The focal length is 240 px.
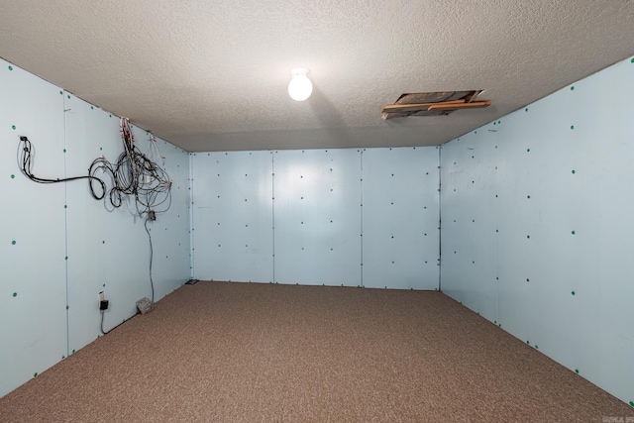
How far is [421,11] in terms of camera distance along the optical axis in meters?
0.97

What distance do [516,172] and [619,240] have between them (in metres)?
0.84

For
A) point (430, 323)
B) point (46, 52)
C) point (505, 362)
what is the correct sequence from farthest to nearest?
point (430, 323) > point (505, 362) > point (46, 52)

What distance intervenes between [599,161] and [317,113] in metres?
1.92

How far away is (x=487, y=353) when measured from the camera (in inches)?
70.6

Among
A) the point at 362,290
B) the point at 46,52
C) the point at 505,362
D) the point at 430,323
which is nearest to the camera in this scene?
the point at 46,52

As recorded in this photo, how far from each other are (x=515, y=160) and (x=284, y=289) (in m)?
2.89

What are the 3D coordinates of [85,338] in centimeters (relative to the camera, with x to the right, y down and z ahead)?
(-183, 100, 186)

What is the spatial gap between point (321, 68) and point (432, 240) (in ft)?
8.98

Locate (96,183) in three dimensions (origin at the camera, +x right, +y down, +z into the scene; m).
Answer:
(-1.85, -0.23, 1.98)

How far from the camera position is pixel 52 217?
63.9 inches

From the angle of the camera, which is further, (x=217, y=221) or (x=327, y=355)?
(x=217, y=221)

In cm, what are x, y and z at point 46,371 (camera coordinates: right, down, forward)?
(-179, 106, 156)

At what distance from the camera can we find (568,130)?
5.24 feet

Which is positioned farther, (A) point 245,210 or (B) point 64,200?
(A) point 245,210

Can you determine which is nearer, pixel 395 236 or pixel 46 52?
pixel 46 52

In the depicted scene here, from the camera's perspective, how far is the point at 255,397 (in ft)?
4.54

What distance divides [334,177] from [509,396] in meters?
2.70

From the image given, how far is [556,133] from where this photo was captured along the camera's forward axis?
1675 millimetres

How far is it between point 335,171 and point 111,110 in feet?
8.13

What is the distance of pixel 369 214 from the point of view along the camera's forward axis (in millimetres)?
3361

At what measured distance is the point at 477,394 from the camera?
1401 millimetres

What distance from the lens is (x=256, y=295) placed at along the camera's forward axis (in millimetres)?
3018
